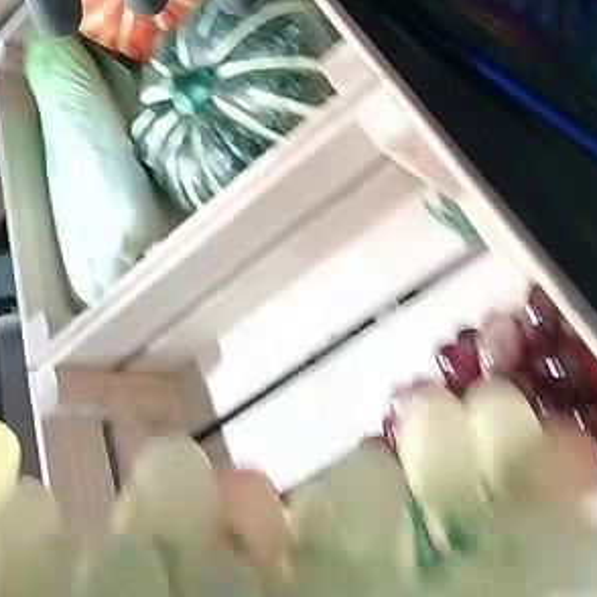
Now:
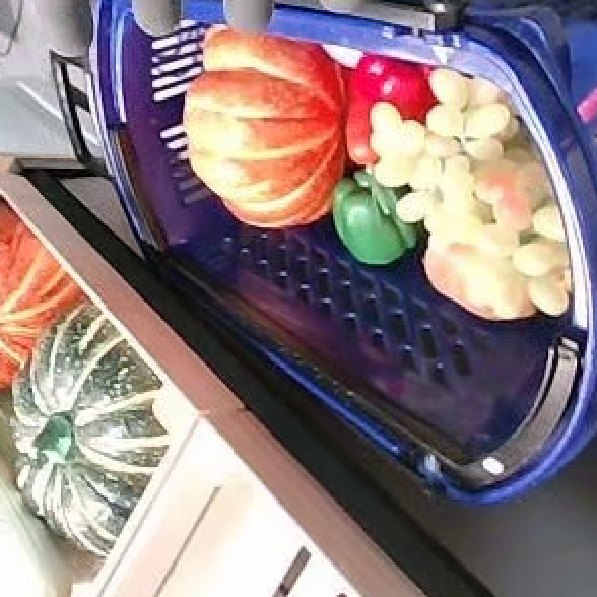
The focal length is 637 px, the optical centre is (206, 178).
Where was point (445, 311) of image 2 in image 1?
out of view
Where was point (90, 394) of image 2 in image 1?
[248, 46]
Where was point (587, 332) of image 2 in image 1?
out of view
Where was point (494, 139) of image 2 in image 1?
out of view
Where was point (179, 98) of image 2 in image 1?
out of view
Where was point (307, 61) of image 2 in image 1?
out of view
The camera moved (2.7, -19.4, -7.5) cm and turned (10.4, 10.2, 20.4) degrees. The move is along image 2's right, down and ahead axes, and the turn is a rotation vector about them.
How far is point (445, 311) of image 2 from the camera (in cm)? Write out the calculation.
Match in image 1: out of view, so can't triangulate
Depth ≈ 52.8 cm
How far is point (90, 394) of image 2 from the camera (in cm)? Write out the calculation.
Match in image 1: (248, 46)
Lens distortion: small
Corrected for the turn = (248, 46) rotated by (-10.4, -10.2, -20.4) degrees = (109, 174)
Shift in y = 174 - 394 = -220 px
Pixels from centre = 174 - 178 = -4 px
Depth = (focal length × move down - pixels from centre × move ahead) / shift = (637 × (-19.4) - (-4) × (-7.5)) / (-220) = (-12357.8 - 30) / (-220) = -12387.8 / (-220) = 56.3 cm
